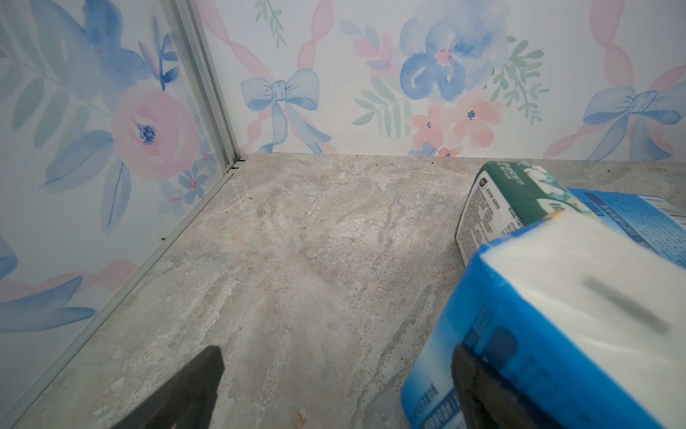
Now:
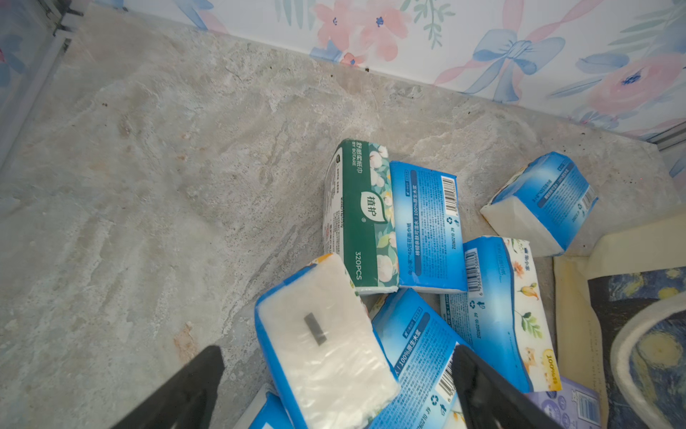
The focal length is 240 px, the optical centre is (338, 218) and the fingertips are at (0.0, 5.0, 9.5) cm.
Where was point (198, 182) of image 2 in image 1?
[317, 246]
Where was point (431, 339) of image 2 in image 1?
out of view
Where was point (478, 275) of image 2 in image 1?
out of view
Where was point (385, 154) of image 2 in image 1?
[544, 170]
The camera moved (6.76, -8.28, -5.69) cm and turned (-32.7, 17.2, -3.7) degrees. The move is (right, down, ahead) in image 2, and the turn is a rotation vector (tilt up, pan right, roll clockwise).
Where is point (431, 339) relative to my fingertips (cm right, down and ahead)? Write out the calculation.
In image 1: out of view, so can't triangulate
Estimated depth ≈ 22.4 cm
Right of the camera ≈ 8.7 cm
Down from the camera ≈ 10.5 cm
From the fingertips = (right, down, depth) - fingertips = (8.7, 10.5, 22.4) - (0.0, 5.0, 9.5) = (8.7, 5.5, 12.9) cm
If I closed now, would that point be between the fingertips? no
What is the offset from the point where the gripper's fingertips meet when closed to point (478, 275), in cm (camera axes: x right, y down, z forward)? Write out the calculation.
In image 1: out of view, so can't triangulate
Estimated depth ≈ 24.5 cm
Right of the camera ≈ 14.3 cm
Down from the camera ≈ 5.4 cm
From the fingertips = (right, down, depth) - fingertips = (14.3, 5.4, 24.5) - (0.0, 5.0, 9.5) = (14.3, 0.4, 15.0) cm
If I closed now, would that point be between the fingertips? no
